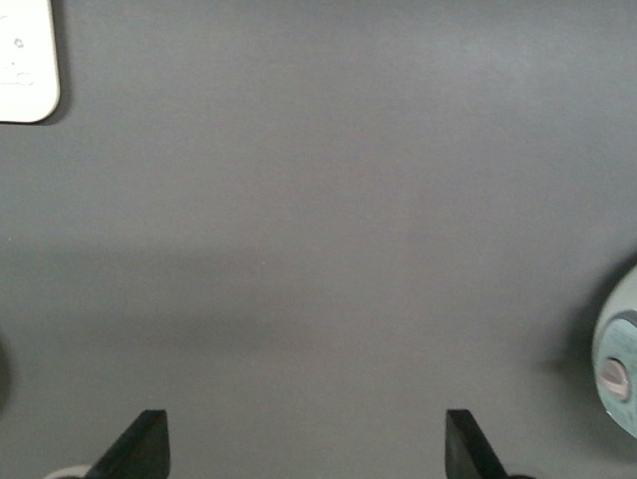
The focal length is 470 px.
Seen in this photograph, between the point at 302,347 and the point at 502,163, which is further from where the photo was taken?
the point at 302,347

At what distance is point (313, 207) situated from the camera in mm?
501

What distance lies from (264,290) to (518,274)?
10.94 inches

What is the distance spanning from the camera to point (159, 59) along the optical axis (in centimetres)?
47.5

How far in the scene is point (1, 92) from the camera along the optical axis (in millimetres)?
488

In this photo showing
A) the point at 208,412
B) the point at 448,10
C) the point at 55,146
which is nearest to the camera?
the point at 448,10

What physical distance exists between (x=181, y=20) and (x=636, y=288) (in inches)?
20.28

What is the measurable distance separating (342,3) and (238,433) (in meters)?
0.489

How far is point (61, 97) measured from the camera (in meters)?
0.489

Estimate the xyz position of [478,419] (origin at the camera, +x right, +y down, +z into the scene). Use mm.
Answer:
(191, 215, 549)

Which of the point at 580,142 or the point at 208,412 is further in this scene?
the point at 208,412

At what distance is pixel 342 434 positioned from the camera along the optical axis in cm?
56.2

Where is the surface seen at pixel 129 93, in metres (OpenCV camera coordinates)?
(-0.190, -0.147, 0.484)

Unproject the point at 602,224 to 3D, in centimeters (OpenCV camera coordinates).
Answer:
(29.9, -1.6, 48.9)

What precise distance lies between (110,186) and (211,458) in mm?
349

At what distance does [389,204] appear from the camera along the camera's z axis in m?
0.496

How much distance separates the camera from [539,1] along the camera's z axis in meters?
0.445

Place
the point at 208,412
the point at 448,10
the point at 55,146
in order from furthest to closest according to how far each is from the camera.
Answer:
the point at 208,412, the point at 55,146, the point at 448,10

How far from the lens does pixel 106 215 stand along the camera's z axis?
514 mm

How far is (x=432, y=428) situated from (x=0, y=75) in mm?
605

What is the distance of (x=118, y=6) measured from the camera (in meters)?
0.467

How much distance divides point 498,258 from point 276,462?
0.363 meters
